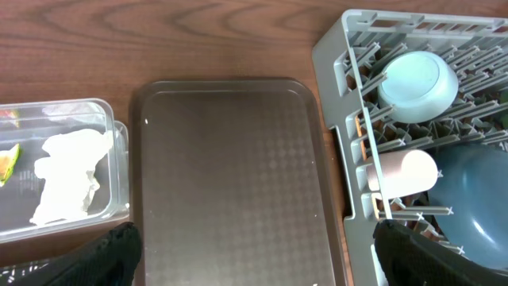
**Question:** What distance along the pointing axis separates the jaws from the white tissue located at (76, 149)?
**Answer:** 8.6 in

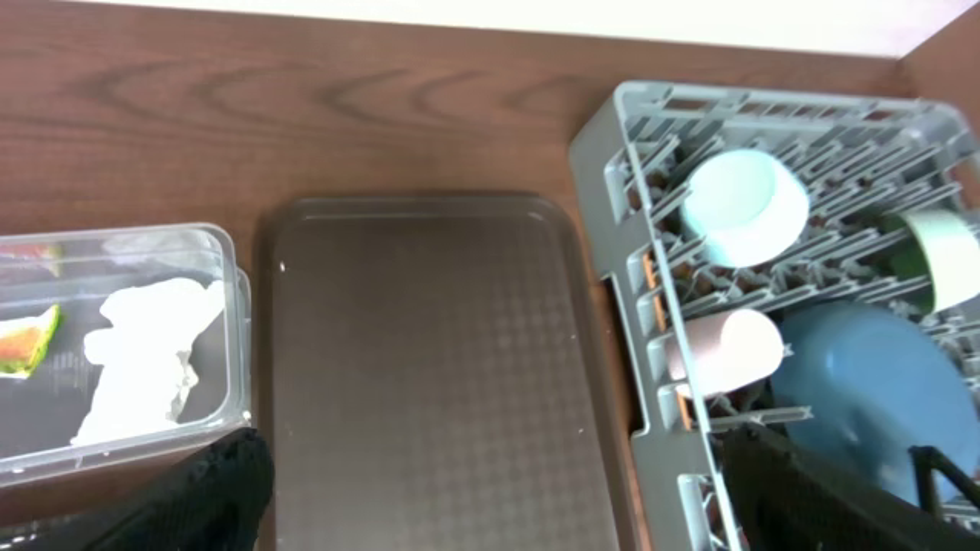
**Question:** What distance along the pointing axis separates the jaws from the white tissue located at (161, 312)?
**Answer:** 9.4 in

